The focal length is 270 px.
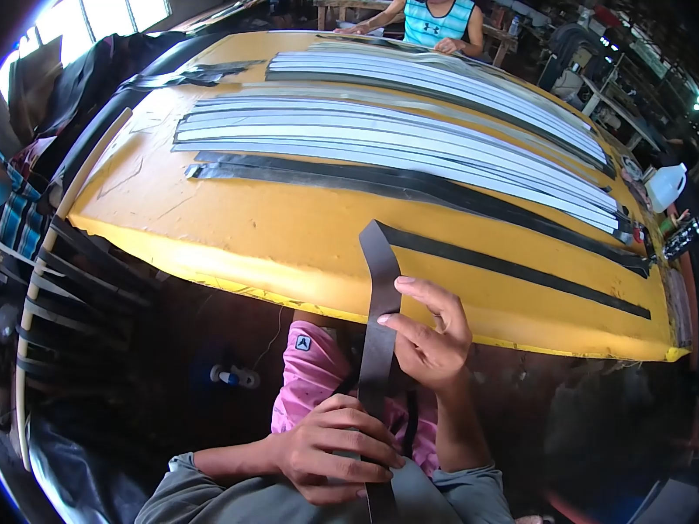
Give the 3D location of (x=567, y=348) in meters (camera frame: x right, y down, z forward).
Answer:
(0.430, 0.163, 0.379)

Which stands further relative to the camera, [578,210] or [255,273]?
[578,210]

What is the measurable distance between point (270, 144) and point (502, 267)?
20.11 inches

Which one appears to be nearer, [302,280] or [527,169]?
[302,280]

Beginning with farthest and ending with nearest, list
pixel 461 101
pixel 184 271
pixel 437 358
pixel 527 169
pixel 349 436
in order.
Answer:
1. pixel 461 101
2. pixel 527 169
3. pixel 184 271
4. pixel 437 358
5. pixel 349 436

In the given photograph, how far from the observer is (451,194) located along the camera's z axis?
18.70 inches

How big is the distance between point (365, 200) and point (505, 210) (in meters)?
0.281

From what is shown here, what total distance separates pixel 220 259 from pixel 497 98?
0.812 meters

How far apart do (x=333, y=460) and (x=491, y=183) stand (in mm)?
542

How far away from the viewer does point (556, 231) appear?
0.455m

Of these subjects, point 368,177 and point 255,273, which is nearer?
point 255,273

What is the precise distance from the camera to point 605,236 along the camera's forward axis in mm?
456

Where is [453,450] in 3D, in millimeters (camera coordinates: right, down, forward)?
(148, 270, 294)

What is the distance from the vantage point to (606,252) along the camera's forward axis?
443mm

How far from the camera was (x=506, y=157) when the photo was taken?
0.488 m

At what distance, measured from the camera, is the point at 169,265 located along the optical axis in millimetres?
447

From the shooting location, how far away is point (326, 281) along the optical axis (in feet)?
1.369

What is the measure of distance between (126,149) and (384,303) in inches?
32.71

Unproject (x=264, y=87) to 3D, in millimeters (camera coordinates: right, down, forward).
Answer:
(-251, -511, 636)

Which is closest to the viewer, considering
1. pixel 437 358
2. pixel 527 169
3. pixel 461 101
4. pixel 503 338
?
pixel 437 358

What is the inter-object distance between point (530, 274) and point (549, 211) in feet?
0.618

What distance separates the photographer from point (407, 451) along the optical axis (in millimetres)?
417

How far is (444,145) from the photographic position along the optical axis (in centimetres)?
49.5
